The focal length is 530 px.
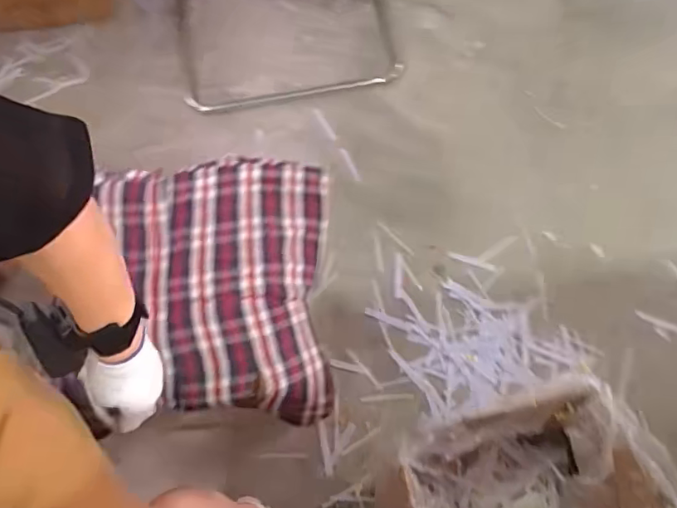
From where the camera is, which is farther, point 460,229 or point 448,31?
point 448,31

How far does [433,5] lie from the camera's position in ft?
5.425

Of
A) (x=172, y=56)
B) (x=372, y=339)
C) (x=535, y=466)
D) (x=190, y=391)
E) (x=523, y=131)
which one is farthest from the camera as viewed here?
(x=172, y=56)

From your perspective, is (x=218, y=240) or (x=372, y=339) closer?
(x=218, y=240)

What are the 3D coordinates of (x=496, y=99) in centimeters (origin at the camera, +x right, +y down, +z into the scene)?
(41.9, -41.0, 139.8)

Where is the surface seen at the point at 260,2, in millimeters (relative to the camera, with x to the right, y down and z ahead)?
(-232, -744, 1564)

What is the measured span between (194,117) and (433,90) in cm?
66.2

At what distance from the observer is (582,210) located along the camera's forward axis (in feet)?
4.272

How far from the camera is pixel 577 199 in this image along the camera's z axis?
1.310m

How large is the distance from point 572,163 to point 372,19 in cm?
69.9

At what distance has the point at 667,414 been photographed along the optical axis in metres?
1.152

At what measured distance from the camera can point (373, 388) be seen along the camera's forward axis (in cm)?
114.8

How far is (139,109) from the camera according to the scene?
4.791 ft

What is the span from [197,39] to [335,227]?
753 millimetres

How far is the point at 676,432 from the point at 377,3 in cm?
138.7

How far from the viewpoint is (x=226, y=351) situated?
656mm

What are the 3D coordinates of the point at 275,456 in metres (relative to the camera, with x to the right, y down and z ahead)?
(-0.131, 0.419, 1.090)

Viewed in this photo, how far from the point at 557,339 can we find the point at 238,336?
0.790 metres

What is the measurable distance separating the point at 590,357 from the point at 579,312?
0.104 meters

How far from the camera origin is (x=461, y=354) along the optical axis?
1.173m

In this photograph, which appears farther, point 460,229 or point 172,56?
point 172,56

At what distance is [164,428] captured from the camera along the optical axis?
105.2cm

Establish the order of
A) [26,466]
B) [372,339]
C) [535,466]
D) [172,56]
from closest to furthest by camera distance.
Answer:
[26,466] → [535,466] → [372,339] → [172,56]
